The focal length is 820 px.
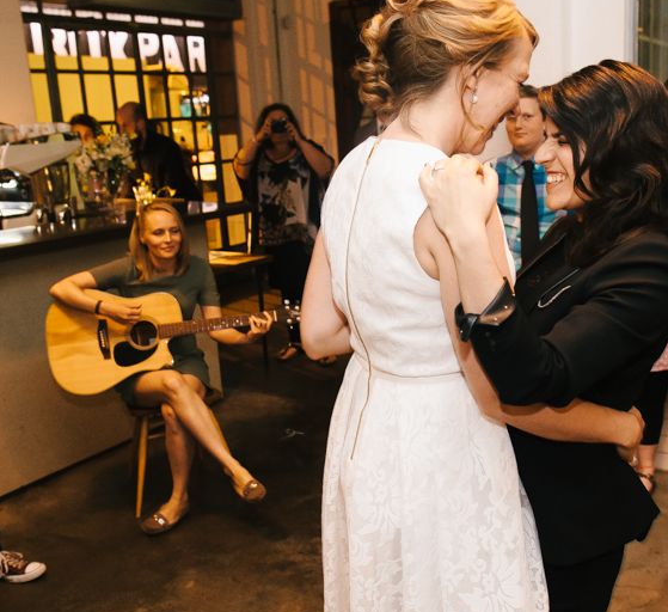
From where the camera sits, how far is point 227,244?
8.43 meters

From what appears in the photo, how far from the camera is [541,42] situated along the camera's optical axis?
3198 millimetres

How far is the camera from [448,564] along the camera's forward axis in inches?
53.4

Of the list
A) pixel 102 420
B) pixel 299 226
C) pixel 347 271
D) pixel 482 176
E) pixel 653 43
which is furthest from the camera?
pixel 299 226

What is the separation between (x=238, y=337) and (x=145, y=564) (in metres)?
0.92

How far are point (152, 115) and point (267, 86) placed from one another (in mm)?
1315

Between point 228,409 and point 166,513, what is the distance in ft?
4.35

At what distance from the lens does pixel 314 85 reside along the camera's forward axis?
8.62 meters

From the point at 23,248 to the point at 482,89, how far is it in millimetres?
2721

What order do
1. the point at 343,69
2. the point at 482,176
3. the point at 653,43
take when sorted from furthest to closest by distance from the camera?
the point at 343,69
the point at 653,43
the point at 482,176

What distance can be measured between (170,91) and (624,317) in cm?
754

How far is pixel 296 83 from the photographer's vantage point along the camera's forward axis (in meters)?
8.71

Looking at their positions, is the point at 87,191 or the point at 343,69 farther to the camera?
the point at 343,69

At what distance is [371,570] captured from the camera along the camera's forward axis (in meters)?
1.42

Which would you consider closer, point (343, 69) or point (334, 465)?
point (334, 465)

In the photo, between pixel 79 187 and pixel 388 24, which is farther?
pixel 79 187

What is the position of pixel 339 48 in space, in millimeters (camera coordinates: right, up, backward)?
(57, 2579, -8186)

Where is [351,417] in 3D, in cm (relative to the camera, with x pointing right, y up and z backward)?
(3, -20, -148)

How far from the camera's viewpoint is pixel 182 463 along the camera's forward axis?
3.34m

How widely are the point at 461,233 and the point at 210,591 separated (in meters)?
2.13

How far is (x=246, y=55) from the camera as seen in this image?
848 centimetres

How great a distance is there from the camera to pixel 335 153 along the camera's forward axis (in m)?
8.58

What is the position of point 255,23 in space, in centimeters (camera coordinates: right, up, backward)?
(-82, 293, -845)
